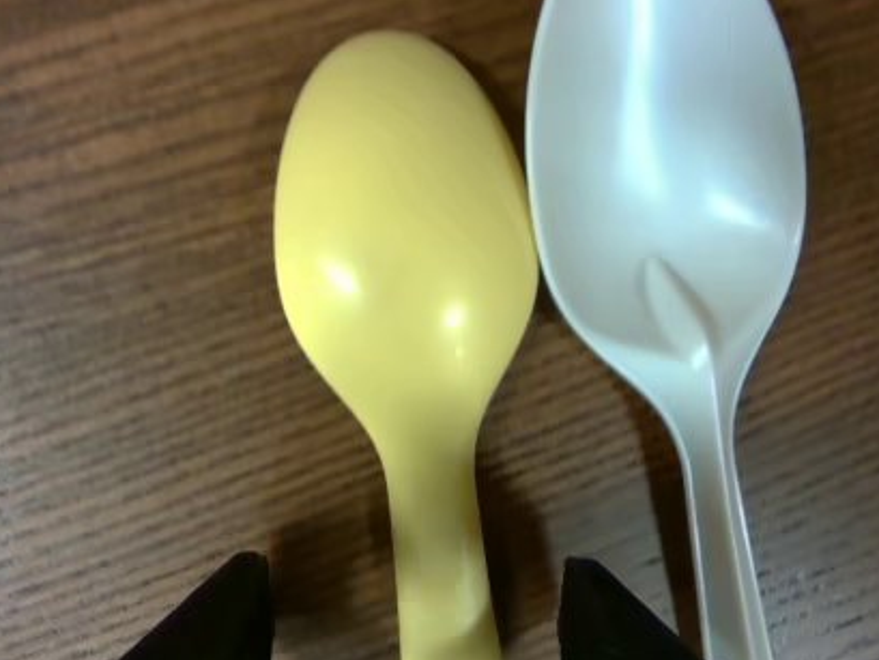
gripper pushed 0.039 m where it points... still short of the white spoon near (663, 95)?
no
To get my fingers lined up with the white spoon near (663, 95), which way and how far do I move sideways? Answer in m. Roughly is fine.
right 0.03 m
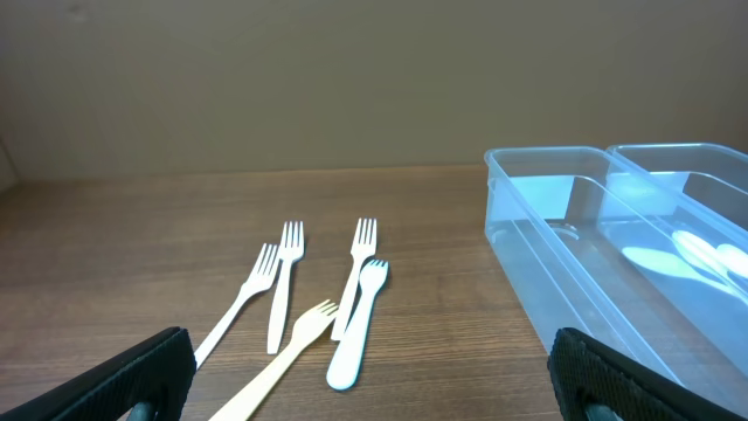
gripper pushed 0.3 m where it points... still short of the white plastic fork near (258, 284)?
no
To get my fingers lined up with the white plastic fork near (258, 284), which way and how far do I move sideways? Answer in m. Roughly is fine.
left 0.12 m
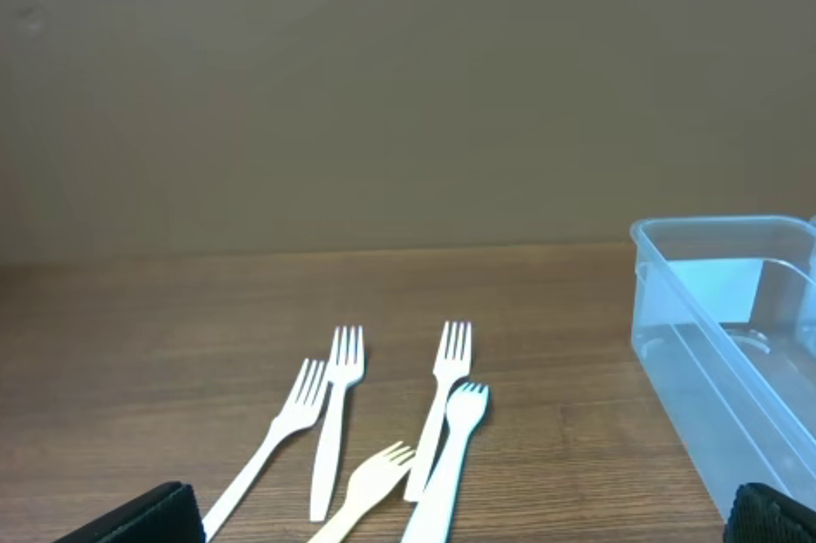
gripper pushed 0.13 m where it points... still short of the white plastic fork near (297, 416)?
yes
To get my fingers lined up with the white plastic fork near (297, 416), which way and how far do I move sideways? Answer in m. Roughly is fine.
left 0.12 m
